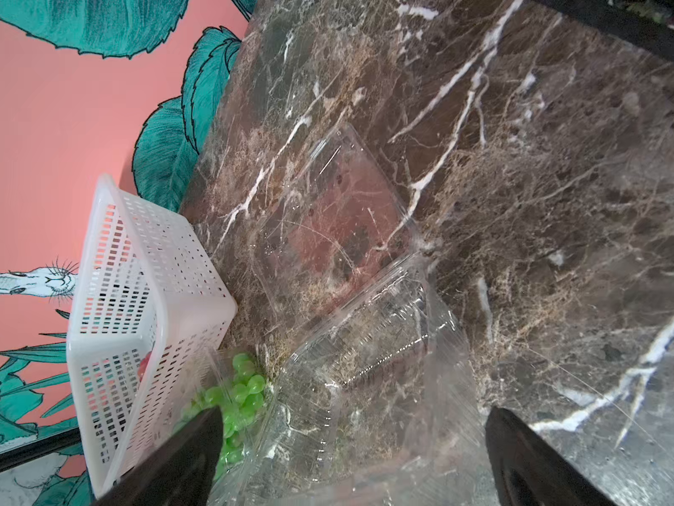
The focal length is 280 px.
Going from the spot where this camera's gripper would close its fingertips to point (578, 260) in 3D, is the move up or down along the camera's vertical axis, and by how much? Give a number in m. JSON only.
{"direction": "up", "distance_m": 0.049}

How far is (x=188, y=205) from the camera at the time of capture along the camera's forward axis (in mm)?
463

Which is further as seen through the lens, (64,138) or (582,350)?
(64,138)

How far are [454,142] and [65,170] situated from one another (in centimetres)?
49.8

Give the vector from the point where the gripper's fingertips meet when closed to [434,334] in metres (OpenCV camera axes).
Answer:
(0.070, 0.005, 0.119)

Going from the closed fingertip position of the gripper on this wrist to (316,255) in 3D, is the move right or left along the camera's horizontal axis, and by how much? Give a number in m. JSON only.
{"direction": "left", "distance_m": 0.026}

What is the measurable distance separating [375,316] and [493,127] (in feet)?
0.53

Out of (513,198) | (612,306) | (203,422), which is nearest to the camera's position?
(203,422)

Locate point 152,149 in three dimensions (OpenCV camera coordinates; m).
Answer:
(-0.277, -0.146, 0.446)

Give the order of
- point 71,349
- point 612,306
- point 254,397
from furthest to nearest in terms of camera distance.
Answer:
1. point 71,349
2. point 254,397
3. point 612,306

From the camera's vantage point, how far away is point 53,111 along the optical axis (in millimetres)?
363

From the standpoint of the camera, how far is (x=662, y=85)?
140 mm

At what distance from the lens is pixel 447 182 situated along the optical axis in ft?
0.69

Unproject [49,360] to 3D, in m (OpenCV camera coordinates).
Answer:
(-0.571, 0.199, 0.588)

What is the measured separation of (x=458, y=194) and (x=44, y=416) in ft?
3.22

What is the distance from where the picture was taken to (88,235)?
0.42 meters

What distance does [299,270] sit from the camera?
0.31 m

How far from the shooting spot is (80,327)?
1.597 ft

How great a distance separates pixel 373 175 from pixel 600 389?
0.669ft

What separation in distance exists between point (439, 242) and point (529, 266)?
0.06 metres

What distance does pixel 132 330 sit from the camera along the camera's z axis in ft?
1.75

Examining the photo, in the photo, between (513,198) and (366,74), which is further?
(366,74)

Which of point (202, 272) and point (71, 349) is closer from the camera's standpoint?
point (202, 272)

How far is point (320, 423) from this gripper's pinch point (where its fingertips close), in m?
0.22

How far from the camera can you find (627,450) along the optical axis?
0.471ft

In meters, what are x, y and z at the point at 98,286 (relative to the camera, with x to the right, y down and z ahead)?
(-0.370, 0.050, 0.461)

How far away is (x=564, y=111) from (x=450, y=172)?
0.07 metres
